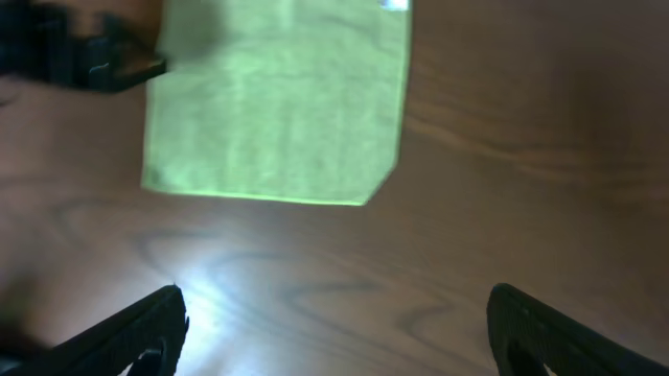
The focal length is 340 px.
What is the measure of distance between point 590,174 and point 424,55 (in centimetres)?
24.2

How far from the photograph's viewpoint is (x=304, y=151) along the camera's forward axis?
0.409 metres

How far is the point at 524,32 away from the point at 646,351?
0.397 metres

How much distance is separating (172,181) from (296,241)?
6.63 inches

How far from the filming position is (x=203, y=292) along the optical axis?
404mm

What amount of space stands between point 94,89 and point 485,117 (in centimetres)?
40.7

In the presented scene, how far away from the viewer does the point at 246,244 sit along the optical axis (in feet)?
1.333

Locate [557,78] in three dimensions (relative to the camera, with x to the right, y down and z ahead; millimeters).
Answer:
(275, -131, 408)

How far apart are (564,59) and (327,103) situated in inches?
11.59

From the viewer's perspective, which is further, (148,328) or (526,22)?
(526,22)

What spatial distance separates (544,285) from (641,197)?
155 mm

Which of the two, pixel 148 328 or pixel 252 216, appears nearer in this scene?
pixel 148 328

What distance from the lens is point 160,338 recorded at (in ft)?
0.273

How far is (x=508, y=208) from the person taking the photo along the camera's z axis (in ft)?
1.310

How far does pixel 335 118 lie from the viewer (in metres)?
0.410

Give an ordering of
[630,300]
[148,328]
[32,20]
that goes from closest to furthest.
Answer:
[148,328] < [32,20] < [630,300]

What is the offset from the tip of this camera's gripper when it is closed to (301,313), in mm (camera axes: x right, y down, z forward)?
(-35, 115, 304)

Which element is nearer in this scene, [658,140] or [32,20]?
[32,20]

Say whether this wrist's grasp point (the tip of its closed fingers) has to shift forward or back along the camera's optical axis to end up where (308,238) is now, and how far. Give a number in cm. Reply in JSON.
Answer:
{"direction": "forward", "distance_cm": 31.0}

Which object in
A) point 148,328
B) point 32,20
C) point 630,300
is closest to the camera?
point 148,328

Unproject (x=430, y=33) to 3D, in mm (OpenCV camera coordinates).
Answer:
(122, -189, 417)

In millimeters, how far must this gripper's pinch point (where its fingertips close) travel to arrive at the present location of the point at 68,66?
308

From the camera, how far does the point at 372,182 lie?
404 millimetres

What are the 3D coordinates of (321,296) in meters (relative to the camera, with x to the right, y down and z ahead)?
(-0.012, 0.129, 0.399)

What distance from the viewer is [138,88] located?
0.423 metres

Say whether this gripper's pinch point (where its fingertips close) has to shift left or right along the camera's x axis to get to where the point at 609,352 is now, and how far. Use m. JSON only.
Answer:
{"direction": "right", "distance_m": 0.051}

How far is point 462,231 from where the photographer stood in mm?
399
